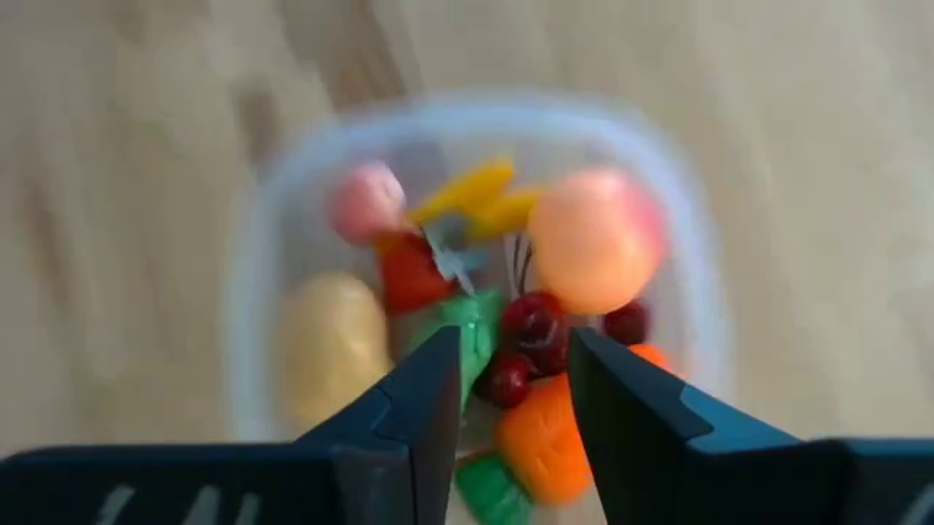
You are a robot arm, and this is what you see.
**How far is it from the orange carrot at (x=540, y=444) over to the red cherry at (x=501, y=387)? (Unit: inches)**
0.9

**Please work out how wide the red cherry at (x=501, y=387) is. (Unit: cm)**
1.8

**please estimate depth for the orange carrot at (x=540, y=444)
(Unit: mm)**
162

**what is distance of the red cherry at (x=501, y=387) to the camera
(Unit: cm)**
17.0

